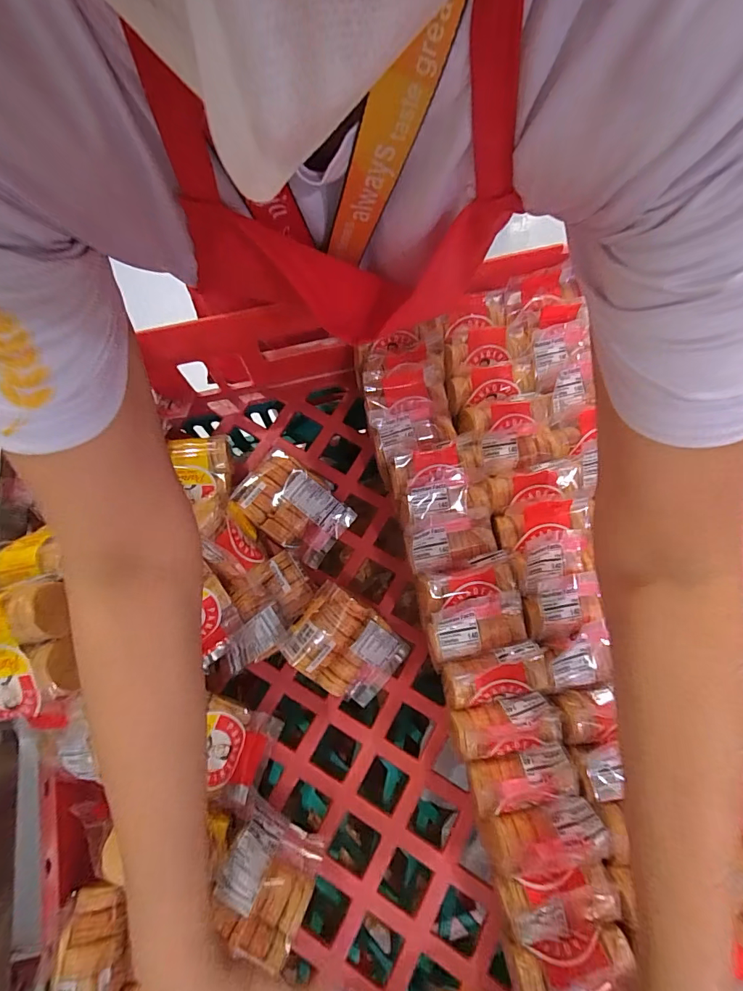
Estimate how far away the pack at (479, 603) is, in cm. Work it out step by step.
Edge pixels: (423, 624), (519, 593)
True span ≈ 9.5 cm
Span in the image = √((519 - 423)² + (624 - 593)²) = 101 px
Focal length ≈ 430 px
Depth = focal length × true span / span in the image = 430 × 9.5 / 101 = 40.4 cm
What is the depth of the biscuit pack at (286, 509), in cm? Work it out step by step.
Edge pixels: (250, 471), (333, 544)
True span ≈ 12.7 cm
Span in the image = √((333 - 250)² + (544 - 471)²) = 111 px
Depth = focal length × true span / span in the image = 430 × 12.7 / 111 = 49.2 cm
